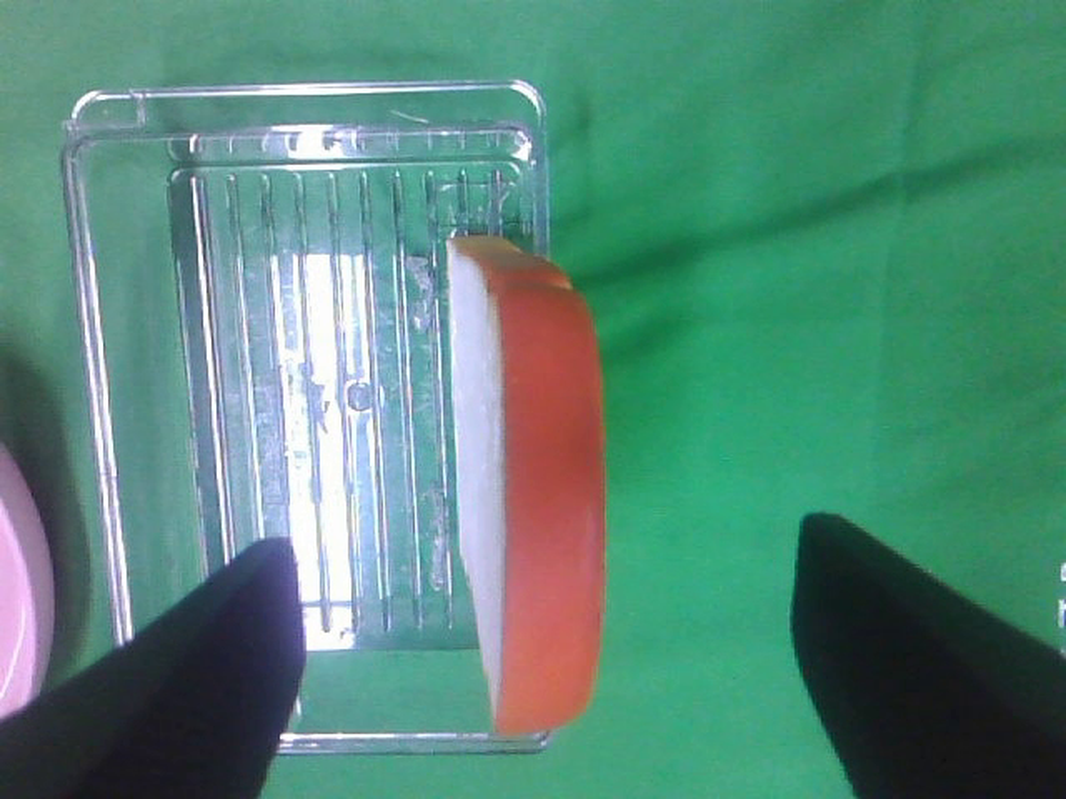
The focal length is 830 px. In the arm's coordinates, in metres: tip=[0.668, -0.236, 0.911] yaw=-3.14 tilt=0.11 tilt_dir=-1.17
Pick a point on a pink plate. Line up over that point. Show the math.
Pink plate: pixel (27, 600)
Going straight down, the gripper lands at: (537, 489)
Offset right in the image ≈ -0.166 m
Offset up in the image ≈ -0.084 m
Image right, in the arm's axes = (cos(yaw), sin(yaw)) = (cos(-3.14), sin(-3.14)) = (-1.000, -0.002)
Image up, in the arm's axes = (-sin(yaw), cos(yaw)) = (0.002, -1.000)
Move = offset right · image right + offset up · image up = -0.166 · (-1.000, -0.002) + (-0.084) · (0.002, -1.000) = (0.166, 0.084) m
Goal = tip + move = (0.668, -0.236) + (0.166, 0.084) = (0.834, -0.152) m
Distance to move = √(0.166² + 0.084²) = 0.186 m
Lined up before the move (within 0.02 m)? 0.186 ≥ 0.02, so no
